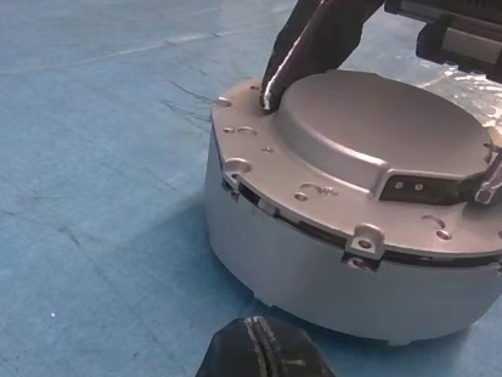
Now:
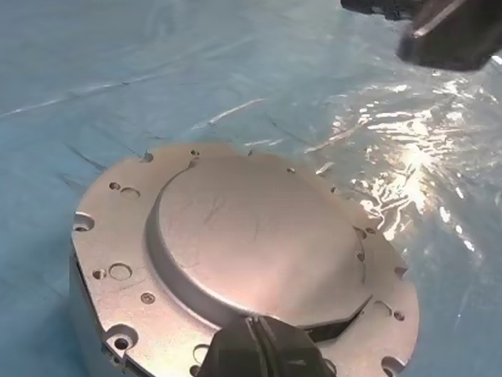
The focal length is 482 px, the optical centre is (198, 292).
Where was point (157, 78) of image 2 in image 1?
[244, 32]
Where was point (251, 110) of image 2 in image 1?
hidden
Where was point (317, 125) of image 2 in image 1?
[402, 75]
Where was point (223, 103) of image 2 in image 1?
hidden
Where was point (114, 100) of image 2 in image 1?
[207, 47]
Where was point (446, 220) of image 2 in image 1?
out of view
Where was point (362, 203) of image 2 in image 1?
hidden
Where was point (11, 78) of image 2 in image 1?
[113, 28]
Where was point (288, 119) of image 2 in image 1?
[373, 69]
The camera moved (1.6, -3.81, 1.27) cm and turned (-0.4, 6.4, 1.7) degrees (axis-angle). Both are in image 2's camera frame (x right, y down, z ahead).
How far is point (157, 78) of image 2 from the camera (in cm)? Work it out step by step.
Match in image 1: (244, 32)
Lens distortion: small
Corrected for the turn = (244, 32) rotated by (0.4, -6.4, -1.7) degrees = (182, 28)
Disparity in y = 28 - 78 = -50 px
Pixels from centre = 28 - 292 = -264 px
Depth = (focal length · move down - pixels from centre · move ahead) / disparity = (482 · (-3.81) - (-264) · 1.27) / (-50) = (-1836.42 - (-335.28)) / (-50) = -1501.14 / (-50) = 30.0 cm
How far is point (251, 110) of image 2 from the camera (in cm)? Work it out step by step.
Match in image 1: hidden, so can't triangulate
Depth ≈ 28.6 cm
